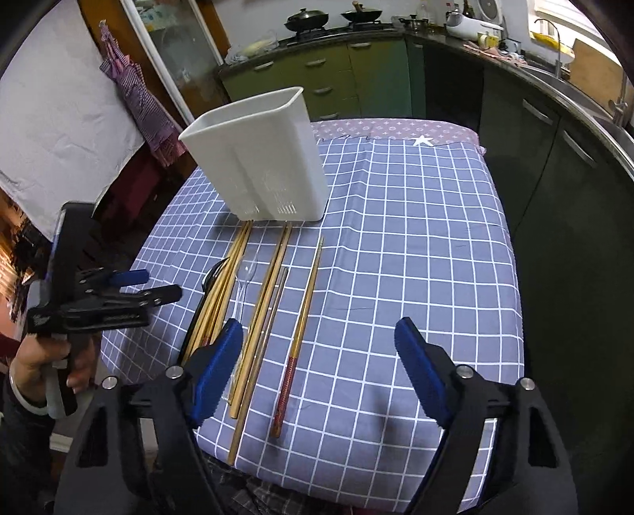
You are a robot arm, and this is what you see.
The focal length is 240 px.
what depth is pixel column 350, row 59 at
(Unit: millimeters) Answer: 1184 mm
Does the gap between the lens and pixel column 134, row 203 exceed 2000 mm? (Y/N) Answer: N
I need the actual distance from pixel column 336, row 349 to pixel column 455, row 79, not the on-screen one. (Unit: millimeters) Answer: 1221 mm
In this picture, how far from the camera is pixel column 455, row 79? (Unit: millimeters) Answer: 738 mm
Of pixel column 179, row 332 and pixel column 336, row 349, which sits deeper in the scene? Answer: pixel column 179, row 332
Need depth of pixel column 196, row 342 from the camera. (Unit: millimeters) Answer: 254 mm
